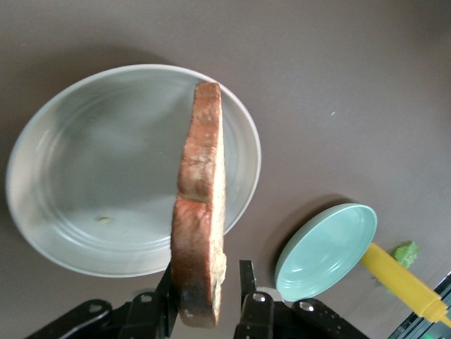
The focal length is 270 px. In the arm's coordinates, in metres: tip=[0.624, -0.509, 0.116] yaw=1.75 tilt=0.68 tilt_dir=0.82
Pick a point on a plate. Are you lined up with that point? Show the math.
Plate: at (91, 176)
Going straight down, the gripper lands at: (160, 175)
Offset right in the image: about -0.054 m
Offset up in the image: about 0.016 m
Image right, in the arm's axes = (cos(yaw), sin(yaw)) = (cos(1.75), sin(1.75)) = (-0.178, 0.984)
Image up, in the arm's axes = (-sin(yaw), cos(yaw)) = (-0.984, -0.178)
Move = offset right * image right + offset up * image up = -0.054 * (-0.178, 0.984) + 0.016 * (-0.984, -0.178) = (-0.006, -0.056) m
New position = tip + move = (0.624, -0.509) + (-0.006, -0.056) = (0.618, -0.565) m
Length of the move = sqrt((-0.006)^2 + (-0.056)^2) = 0.056 m
Lined up (within 0.02 m)? 0.056 >= 0.02, so no
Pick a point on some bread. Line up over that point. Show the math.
Bread: at (200, 212)
Going straight down, the gripper lands at: (160, 175)
Offset right in the image: about -0.007 m, ignoring height (the point only appears right of the landing spot because of the viewpoint)
Offset up in the image: about 0.067 m, ignoring height (the point only appears below the landing spot because of the viewpoint)
Image right, in the arm's axes = (cos(yaw), sin(yaw)) = (cos(1.75), sin(1.75)) = (-0.178, 0.984)
Image up, in the arm's axes = (-sin(yaw), cos(yaw)) = (-0.984, -0.178)
Move = offset right * image right + offset up * image up = -0.007 * (-0.178, 0.984) + 0.067 * (-0.984, -0.178) = (-0.065, -0.019) m
New position = tip + move = (0.624, -0.509) + (-0.065, -0.019) = (0.559, -0.528) m
Length of the move = sqrt((-0.065)^2 + (-0.019)^2) = 0.068 m
Lined up before the move (within 0.02 m)? 0.068 >= 0.02, so no
